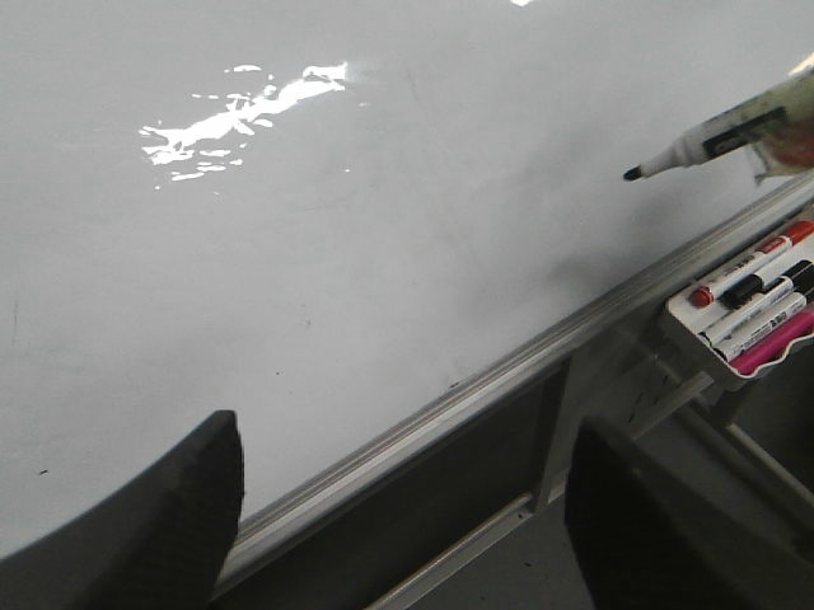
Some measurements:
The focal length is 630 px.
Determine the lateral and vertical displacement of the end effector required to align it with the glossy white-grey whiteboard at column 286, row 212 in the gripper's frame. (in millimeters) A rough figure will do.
left by 50mm, then up by 4mm
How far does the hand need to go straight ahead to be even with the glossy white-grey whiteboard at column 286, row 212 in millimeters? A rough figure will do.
167mm
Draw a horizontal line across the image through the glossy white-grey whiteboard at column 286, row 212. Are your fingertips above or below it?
below
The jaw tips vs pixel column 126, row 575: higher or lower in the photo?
higher
